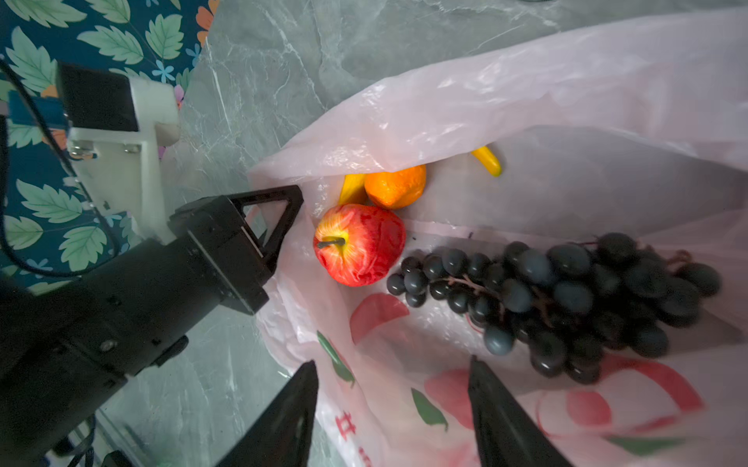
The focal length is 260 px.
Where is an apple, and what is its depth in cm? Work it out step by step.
Position in the image: (359, 236)
Opposite edges: (315, 234), (400, 255)
Span in pixels = sqrt((400 - 315)^2 + (255 - 234)^2) = 88 px
Actual span: about 6.8 cm
Distance from the camera = focal length * actual span / span in pixels = 260 * 6.8 / 88 = 20.1 cm
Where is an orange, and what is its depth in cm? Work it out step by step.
Position in the image: (393, 188)
Opposite edges: (367, 194), (425, 184)
Span in pixels = sqrt((425 - 367)^2 + (194 - 184)^2) = 59 px
Actual span: about 4.8 cm
Distance from the camera = focal length * actual span / span in pixels = 260 * 4.8 / 59 = 21.2 cm
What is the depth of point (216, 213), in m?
0.15
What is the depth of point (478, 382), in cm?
8.3
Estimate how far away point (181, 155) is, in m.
0.40
